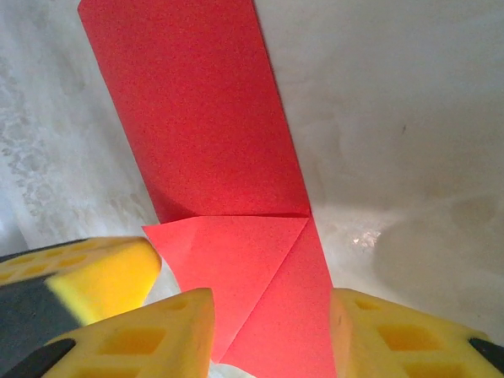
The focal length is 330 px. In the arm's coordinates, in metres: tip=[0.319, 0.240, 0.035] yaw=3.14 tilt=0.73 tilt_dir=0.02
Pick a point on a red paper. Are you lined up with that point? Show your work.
Red paper: pixel (233, 255)
Spot straight below the gripper: (321, 261)
Offset right in the image ≈ -0.042 m
Offset up in the image ≈ -0.019 m
Image right, in the arm's axes = (cos(yaw), sin(yaw)) = (cos(3.14), sin(3.14)) = (-1.000, 0.002)
Image up, in the arm's axes = (-sin(yaw), cos(yaw)) = (-0.002, -1.000)
Move = offset right × image right + offset up × image up = -0.042 × (-1.000, 0.002) + (-0.019) × (-0.002, -1.000) = (0.042, 0.019) m
Target = tip + move = (0.319, 0.240) + (0.042, 0.019) = (0.361, 0.259) m
Length of the move = √(0.042² + 0.019²) = 0.046 m
Lined up (within 0.02 m)? 0.046 ≥ 0.02, so no
